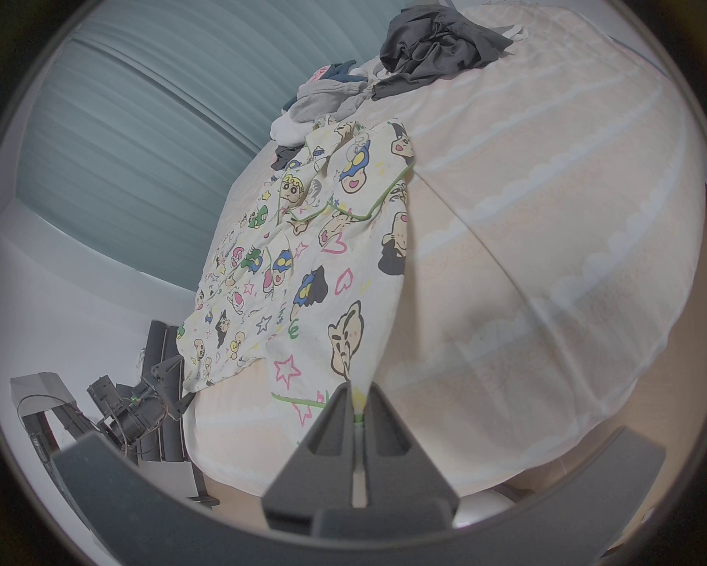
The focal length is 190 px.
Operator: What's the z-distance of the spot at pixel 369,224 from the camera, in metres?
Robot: That's 0.165 metres.
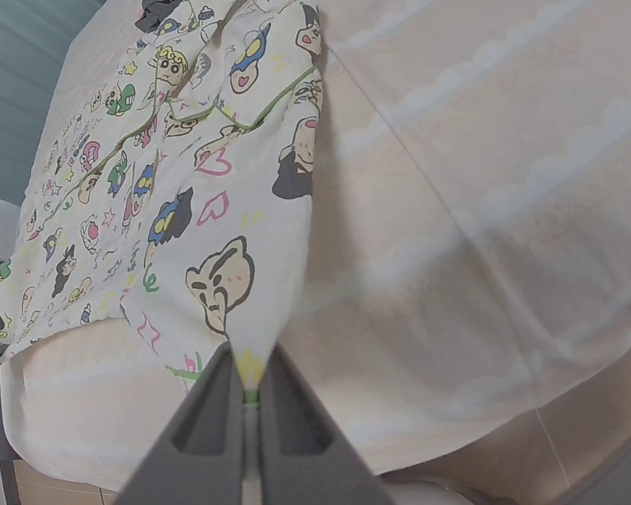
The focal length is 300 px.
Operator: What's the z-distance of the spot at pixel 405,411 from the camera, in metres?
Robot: That's 0.145 metres.
